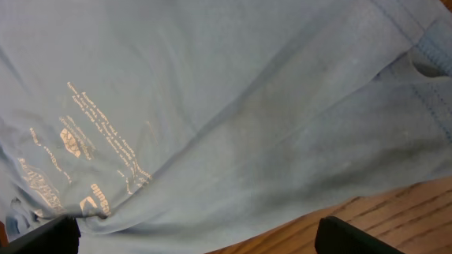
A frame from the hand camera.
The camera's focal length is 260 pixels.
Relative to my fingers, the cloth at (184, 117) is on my left.
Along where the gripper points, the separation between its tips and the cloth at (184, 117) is 5.4 in.
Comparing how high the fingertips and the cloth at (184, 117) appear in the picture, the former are lower.
